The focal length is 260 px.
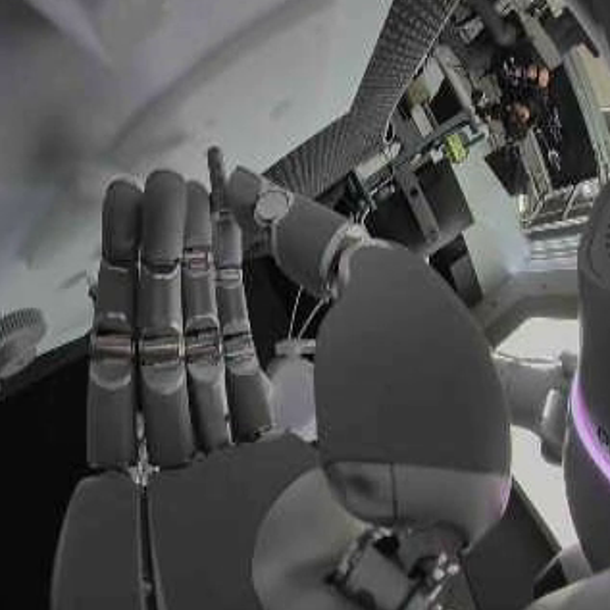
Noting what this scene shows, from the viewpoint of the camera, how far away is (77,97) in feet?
0.163

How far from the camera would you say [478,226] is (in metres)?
2.857

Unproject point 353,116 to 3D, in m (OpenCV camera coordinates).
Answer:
(0.059, -0.174, 0.267)

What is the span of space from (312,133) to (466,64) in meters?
2.649

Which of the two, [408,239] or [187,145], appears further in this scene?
[408,239]

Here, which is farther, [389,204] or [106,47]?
[389,204]

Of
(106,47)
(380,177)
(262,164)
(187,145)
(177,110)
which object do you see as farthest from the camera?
(380,177)

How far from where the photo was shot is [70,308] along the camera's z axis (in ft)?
0.553

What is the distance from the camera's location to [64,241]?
98 millimetres

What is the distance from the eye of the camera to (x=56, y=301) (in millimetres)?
138

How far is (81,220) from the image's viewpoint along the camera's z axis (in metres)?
0.097

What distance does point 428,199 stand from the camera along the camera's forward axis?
1.240m

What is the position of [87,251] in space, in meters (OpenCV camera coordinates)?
(-0.136, -0.026, 0.124)

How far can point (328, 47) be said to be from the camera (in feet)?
0.380

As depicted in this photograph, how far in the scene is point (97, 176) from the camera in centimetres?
8.4

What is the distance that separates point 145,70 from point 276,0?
0.171ft

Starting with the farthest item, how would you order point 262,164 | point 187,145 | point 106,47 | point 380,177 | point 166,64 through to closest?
point 380,177 > point 262,164 > point 187,145 > point 166,64 > point 106,47

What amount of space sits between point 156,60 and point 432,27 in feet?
0.766

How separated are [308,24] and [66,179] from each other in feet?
0.392

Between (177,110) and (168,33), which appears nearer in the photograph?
(168,33)

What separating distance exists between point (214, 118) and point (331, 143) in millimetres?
245

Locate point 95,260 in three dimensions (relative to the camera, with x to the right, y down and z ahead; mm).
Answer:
(-145, -23, 141)

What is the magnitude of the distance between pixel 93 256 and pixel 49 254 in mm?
40
